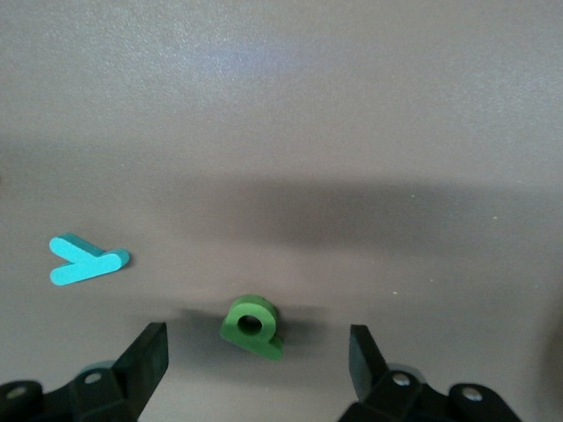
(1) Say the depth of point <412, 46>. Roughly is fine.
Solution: ~14 cm
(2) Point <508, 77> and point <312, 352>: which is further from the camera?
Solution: point <312, 352>
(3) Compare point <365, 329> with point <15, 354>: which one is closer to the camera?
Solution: point <365, 329>
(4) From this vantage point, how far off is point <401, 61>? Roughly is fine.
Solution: ~14 cm
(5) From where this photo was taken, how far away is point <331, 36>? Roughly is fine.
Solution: ~14 cm
